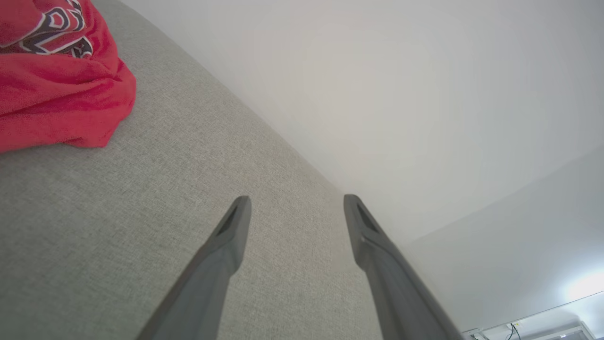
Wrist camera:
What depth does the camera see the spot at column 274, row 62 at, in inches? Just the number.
19.1
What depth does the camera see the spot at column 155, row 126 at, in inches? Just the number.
8.8
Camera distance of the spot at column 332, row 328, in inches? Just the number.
8.8
